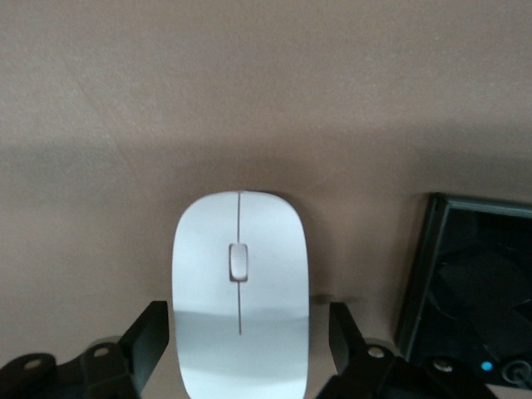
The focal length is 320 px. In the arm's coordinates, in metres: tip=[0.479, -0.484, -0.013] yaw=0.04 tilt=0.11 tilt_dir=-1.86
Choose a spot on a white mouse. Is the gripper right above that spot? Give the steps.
White mouse: pixel (239, 283)
Going straight down, the gripper lands at: (248, 324)
Error right in the image: about 0.002 m
Error up in the image: about 0.039 m
Image right, in the arm's axes = (cos(yaw), sin(yaw)) = (cos(0.04), sin(0.04)) = (0.999, 0.040)
Image up, in the arm's axes = (-sin(yaw), cos(yaw)) = (-0.040, 0.999)
Move = error right * image right + error up * image up = 0.002 * (0.999, 0.040) + 0.039 * (-0.040, 0.999) = (0.000, 0.039) m
New position = tip + move = (0.479, -0.484) + (0.000, 0.039) = (0.479, -0.445) m
Length of the move = sqrt(0.000^2 + 0.039^2) = 0.039 m
Lined up (within 0.02 m)? 0.039 >= 0.02, so no
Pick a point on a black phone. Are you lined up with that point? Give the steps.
Black phone: pixel (474, 291)
Going straight down, the gripper lands at: (248, 324)
Error right in the image: about 0.095 m
Error up in the image: about 0.030 m
Image right, in the arm's axes = (cos(yaw), sin(yaw)) = (cos(0.04), sin(0.04)) = (0.999, 0.040)
Image up, in the arm's axes = (-sin(yaw), cos(yaw)) = (-0.040, 0.999)
Move = error right * image right + error up * image up = 0.095 * (0.999, 0.040) + 0.030 * (-0.040, 0.999) = (0.094, 0.034) m
New position = tip + move = (0.479, -0.484) + (0.094, 0.034) = (0.573, -0.450) m
Length of the move = sqrt(0.094^2 + 0.034^2) = 0.100 m
Lined up (within 0.02 m)? 0.100 >= 0.02, so no
